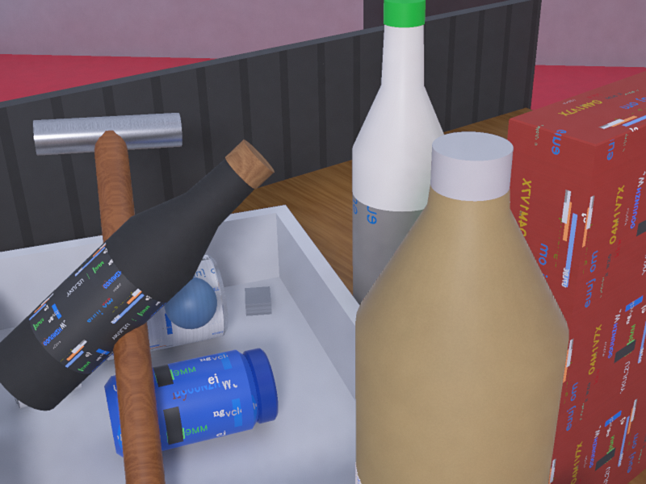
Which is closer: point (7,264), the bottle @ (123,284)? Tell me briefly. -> Pretty sure it's the bottle @ (123,284).
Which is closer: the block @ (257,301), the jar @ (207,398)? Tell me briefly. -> Pretty sure it's the jar.
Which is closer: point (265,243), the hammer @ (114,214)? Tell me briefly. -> Pretty sure it's the hammer @ (114,214).
